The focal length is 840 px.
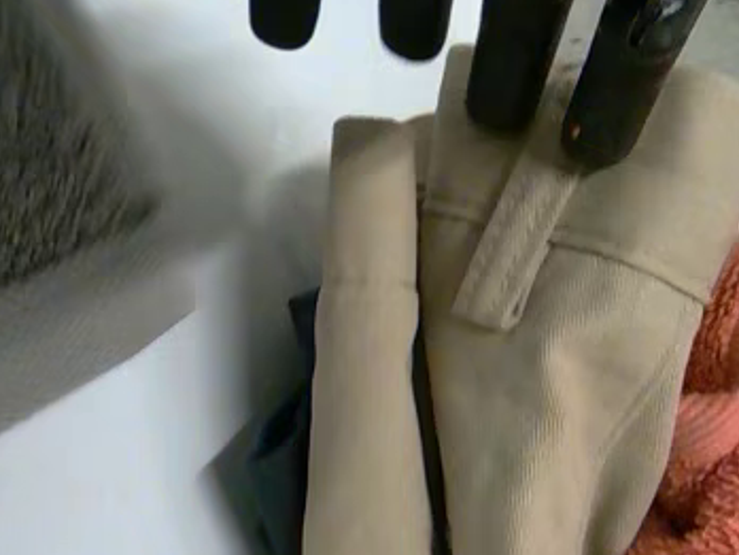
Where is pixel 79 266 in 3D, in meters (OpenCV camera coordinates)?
(-0.063, -0.002, 0.175)

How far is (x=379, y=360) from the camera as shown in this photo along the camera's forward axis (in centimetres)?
16.7

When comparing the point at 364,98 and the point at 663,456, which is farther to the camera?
the point at 364,98

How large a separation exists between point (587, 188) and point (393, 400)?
55 mm

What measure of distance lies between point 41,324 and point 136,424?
0.031m

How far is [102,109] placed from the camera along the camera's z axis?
19.5cm

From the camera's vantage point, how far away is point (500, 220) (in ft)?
0.555

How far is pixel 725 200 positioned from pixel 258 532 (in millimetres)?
124

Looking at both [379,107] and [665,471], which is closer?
[665,471]

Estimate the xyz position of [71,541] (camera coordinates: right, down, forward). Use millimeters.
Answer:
(-58, 51, 154)

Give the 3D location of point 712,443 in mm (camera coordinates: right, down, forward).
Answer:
(67, 33, 172)

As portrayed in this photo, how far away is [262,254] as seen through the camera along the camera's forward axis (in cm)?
23.3

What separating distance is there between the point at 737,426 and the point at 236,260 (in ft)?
0.404

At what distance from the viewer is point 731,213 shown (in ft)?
0.562

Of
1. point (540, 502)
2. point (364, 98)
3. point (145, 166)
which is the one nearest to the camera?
point (540, 502)

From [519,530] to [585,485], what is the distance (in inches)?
0.62

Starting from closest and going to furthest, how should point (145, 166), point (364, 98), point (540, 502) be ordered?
point (540, 502), point (145, 166), point (364, 98)

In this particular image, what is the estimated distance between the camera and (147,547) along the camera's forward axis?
16.9 cm

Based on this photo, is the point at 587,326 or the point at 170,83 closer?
the point at 587,326

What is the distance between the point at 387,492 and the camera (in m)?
0.166

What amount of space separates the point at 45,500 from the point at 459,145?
0.357 ft

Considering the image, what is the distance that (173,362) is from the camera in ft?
0.628

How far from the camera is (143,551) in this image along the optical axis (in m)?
0.168
